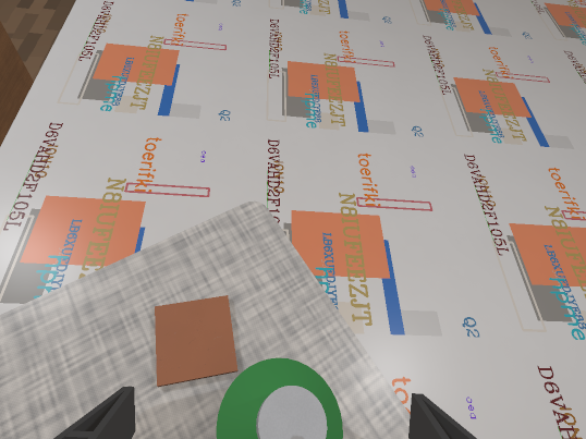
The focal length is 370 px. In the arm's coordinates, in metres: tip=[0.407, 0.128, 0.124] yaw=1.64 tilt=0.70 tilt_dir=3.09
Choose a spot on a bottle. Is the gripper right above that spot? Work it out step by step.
Bottle: at (279, 418)
Spot straight below the gripper: (263, 416)
Offset right in the picture ≈ 0.007 m
Offset up in the picture ≈ 0.000 m
Picture right, in the arm's axes = (cos(yaw), sin(yaw)) = (cos(1.64), sin(1.64)) = (-0.069, 0.998)
Picture up, in the arm's axes = (-sin(yaw), cos(yaw)) = (-0.998, -0.069)
Move = offset right × picture right + offset up × picture up = 0.007 × (-0.069, 0.998) + 0.000 × (-0.998, -0.069) = (0.000, 0.007) m
New position = tip + move = (0.407, 0.128) + (0.000, 0.007) = (0.407, 0.135) m
Distance to move = √(0.000² + 0.007²) = 0.007 m
Lined up (within 0.02 m)? 0.007 < 0.02, so yes
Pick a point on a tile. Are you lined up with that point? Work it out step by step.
Tile: at (194, 340)
Spot straight below the gripper: (263, 416)
Offset right in the picture ≈ -0.047 m
Offset up in the picture ≈ 0.057 m
Picture right, in the arm's axes = (cos(yaw), sin(yaw)) = (cos(1.64), sin(1.64)) = (-0.069, 0.998)
Picture up, in the arm's axes = (-sin(yaw), cos(yaw)) = (-0.998, -0.069)
Move = offset right × picture right + offset up × picture up = -0.047 × (-0.069, 0.998) + 0.057 × (-0.998, -0.069) = (-0.054, -0.051) m
New position = tip + move = (0.407, 0.128) + (-0.054, -0.051) = (0.353, 0.077) m
Distance to move = √((-0.054)² + (-0.051)²) = 0.074 m
Lined up (within 0.02 m)? 0.074 ≥ 0.02, so no
